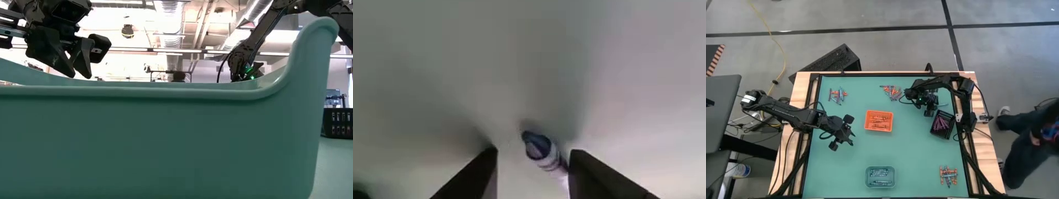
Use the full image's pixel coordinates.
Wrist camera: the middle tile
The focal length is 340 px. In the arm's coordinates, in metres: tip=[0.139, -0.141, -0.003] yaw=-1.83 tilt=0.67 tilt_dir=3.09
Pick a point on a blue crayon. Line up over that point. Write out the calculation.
Blue crayon: pixel (540, 149)
Spot straight below the gripper: (524, 154)
Error right in the picture ≈ 0.003 m
Error up in the picture ≈ 0.010 m
Picture right, in the arm's axes = (cos(yaw), sin(yaw)) = (cos(-1.83), sin(-1.83)) = (-0.256, -0.967)
Picture up, in the arm's axes = (-sin(yaw), cos(yaw)) = (0.967, -0.256)
Move = error right * picture right + error up * picture up = 0.003 * (-0.256, -0.967) + 0.010 * (0.967, -0.256) = (0.009, -0.005) m
New position = tip + move = (0.139, -0.141) + (0.009, -0.005) = (0.148, -0.146) m
Length of the move = sqrt(0.009^2 + (-0.005)^2) = 0.010 m
Lined up before moving (within 0.02 m)? 0.010 < 0.02, so yes
